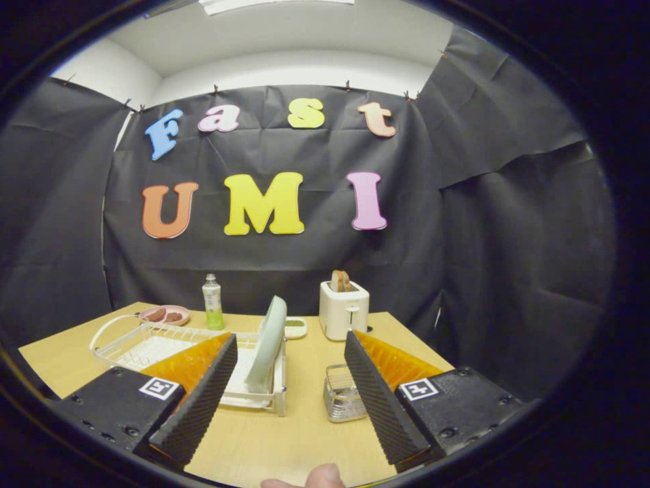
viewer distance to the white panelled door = white panelled door not found
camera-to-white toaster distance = 57 cm
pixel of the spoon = not visible
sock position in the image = sock not found
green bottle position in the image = (212, 302)
